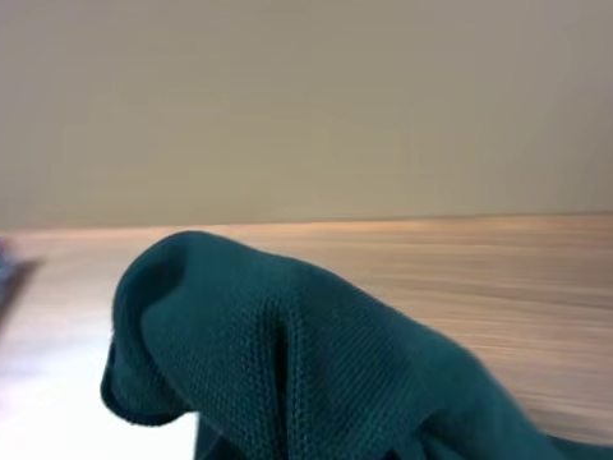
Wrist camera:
Operator: I want to know how far the spot at pixel x=170, y=216 is from the camera.
Robot: The estimated depth of the spot at pixel x=170, y=216 from the camera is 60.1 centimeters.
Operator: is the spot at pixel x=139, y=168 more distant from the lens than the spot at pixel x=158, y=101
Robot: Yes.
Operator: How far off is the spot at pixel x=206, y=65 from whoever took this picture?
Robot: Relative to the camera, the spot at pixel x=206, y=65 sits at a depth of 40.2 centimeters.
Operator: Let me know the depth of the spot at pixel x=354, y=97.
Robot: Looking through the camera, the spot at pixel x=354, y=97 is about 40.4 centimeters away.
